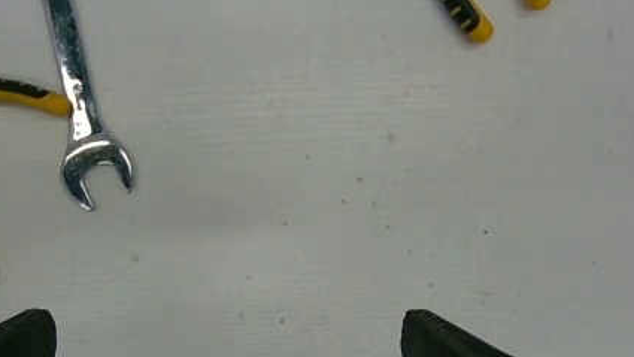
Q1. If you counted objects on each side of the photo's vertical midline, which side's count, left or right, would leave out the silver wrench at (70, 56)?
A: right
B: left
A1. A: right

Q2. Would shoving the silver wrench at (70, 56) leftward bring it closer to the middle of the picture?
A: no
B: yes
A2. A: no

